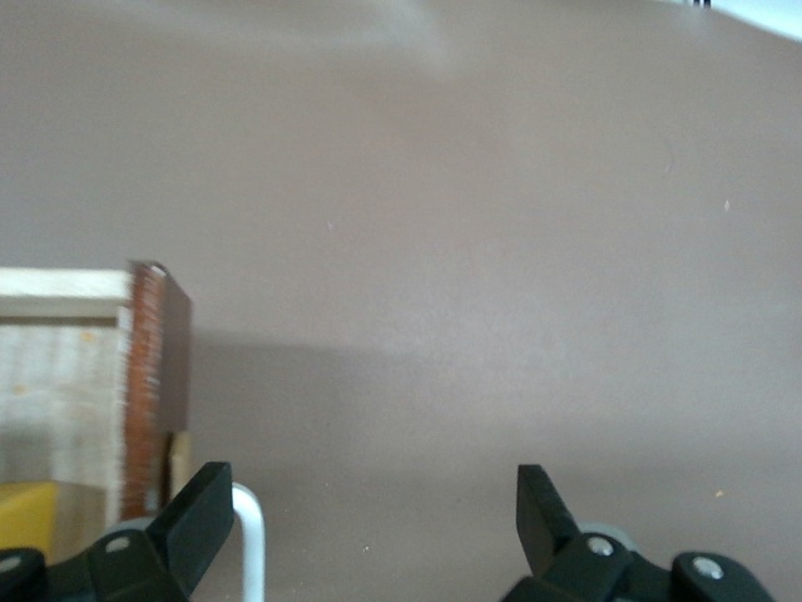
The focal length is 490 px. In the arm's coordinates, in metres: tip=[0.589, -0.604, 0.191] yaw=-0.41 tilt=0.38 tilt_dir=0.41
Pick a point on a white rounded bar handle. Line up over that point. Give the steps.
White rounded bar handle: pixel (253, 541)
Where the gripper would land: (321, 443)
Error right in the picture: about -0.043 m
Error up in the picture: about -0.061 m
Picture right, in the arm's axes = (cos(yaw), sin(yaw)) = (cos(-0.41), sin(-0.41)) = (0.917, -0.399)
Picture up, in the arm's axes = (-sin(yaw), cos(yaw)) = (0.399, 0.917)
Move = error right * picture right + error up * picture up = -0.043 * (0.917, -0.399) + (-0.061) * (0.399, 0.917) = (-0.064, -0.039) m
New position = tip + move = (0.589, -0.604) + (-0.064, -0.039) = (0.525, -0.643) m
Length of the move = sqrt((-0.064)^2 + (-0.039)^2) = 0.075 m
Lined up before the move (within 0.02 m)? 0.075 >= 0.02, so no
